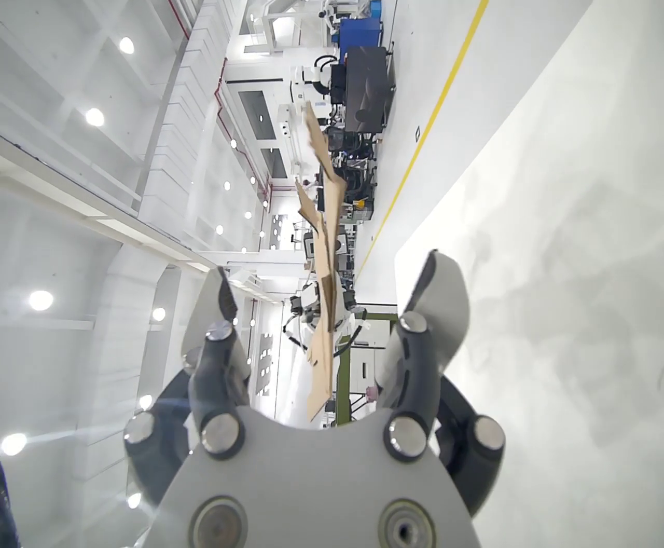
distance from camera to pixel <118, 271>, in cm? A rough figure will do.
392cm.

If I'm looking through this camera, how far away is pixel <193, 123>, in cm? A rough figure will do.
495cm.

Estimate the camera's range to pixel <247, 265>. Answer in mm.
6020mm.

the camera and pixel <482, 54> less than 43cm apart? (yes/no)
No.

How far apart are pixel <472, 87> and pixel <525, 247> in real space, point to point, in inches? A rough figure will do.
47in.

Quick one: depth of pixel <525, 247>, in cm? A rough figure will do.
27cm.

